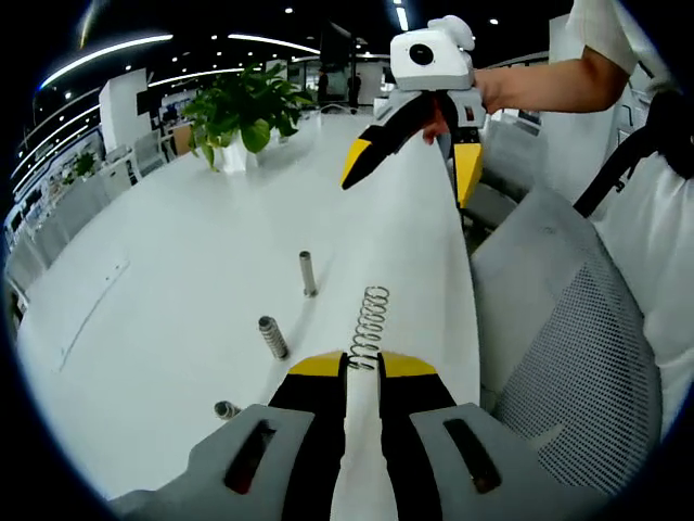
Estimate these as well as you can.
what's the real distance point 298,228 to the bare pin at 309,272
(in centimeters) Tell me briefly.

I get 14.4 cm.

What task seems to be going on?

Putting springs onto metal pins

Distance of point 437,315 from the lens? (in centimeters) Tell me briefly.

I'd estimate 24.7 cm.

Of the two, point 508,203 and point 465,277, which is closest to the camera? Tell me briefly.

Point 465,277 is in front.

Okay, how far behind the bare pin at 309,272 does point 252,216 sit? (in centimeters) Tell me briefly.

Point 252,216 is farther by 14.7 cm.

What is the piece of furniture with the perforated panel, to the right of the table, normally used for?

Sitting on

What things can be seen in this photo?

A white table with metal pins, springs and a potted plant, two grippers with yellow tips, a person's arm, and chairs.

